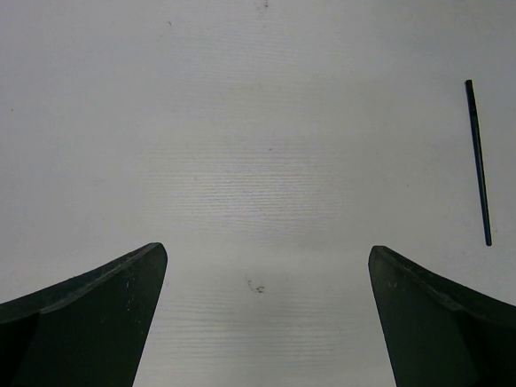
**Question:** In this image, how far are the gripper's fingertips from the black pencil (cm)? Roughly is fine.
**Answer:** 29 cm

